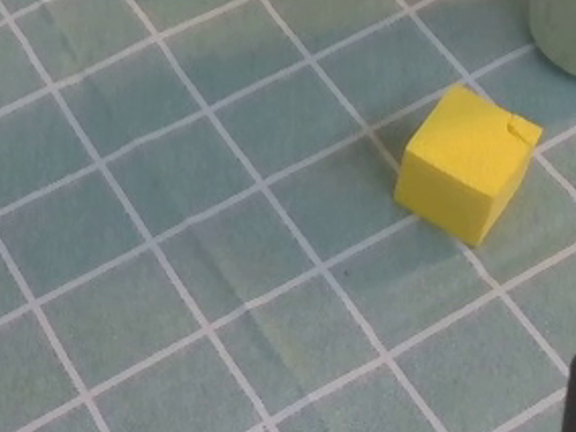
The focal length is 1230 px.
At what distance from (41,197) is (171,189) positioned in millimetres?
49

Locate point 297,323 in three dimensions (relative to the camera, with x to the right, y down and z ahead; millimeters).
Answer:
(3, 38, 440)

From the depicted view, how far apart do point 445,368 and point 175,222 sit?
110 millimetres

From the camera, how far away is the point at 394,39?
0.505m

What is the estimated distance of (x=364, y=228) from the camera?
46.1cm

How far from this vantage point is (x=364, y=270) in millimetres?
452

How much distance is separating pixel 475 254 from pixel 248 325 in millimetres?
88

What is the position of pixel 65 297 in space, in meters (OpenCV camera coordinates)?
(-0.080, 0.029, 0.441)

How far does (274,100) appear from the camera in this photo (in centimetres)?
48.7

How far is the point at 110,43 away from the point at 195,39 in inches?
1.38

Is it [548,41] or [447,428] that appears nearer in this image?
[447,428]

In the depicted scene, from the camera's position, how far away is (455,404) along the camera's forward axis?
0.430m

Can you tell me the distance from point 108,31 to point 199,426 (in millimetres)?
173

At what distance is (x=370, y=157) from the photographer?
1.561 feet

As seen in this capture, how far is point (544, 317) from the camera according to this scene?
44.7 centimetres

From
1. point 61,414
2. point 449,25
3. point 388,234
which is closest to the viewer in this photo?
point 61,414

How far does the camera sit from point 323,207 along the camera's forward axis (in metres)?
0.463

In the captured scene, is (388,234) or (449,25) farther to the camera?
(449,25)

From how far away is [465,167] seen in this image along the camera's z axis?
0.430 m

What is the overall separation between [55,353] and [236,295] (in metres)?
0.067

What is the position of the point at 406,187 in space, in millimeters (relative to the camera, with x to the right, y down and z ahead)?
(43, -10, 455)

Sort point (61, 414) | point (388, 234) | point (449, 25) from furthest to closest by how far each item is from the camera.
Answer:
point (449, 25) → point (388, 234) → point (61, 414)
